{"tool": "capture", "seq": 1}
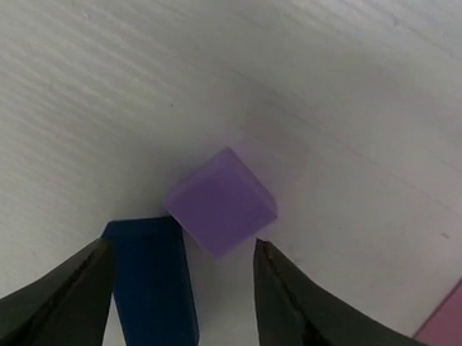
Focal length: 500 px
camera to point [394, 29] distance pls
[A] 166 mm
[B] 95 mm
A
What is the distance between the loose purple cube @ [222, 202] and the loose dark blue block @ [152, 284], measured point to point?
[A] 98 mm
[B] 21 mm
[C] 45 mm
C
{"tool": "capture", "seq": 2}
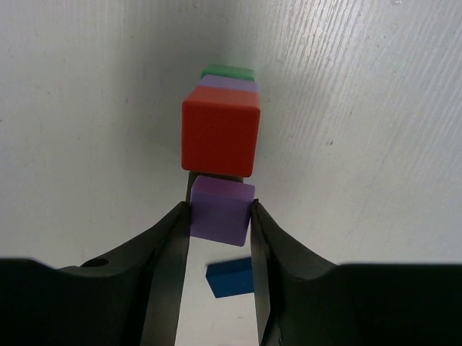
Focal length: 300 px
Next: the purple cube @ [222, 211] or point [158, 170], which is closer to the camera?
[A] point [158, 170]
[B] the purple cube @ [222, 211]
B
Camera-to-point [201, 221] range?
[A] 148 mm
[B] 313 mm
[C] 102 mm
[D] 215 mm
A
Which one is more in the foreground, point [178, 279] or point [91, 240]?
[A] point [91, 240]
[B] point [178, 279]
B
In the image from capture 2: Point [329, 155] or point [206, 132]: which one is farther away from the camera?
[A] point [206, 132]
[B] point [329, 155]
B
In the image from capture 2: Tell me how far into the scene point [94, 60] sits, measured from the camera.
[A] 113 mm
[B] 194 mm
B
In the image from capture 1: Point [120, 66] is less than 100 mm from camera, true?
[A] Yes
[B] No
B
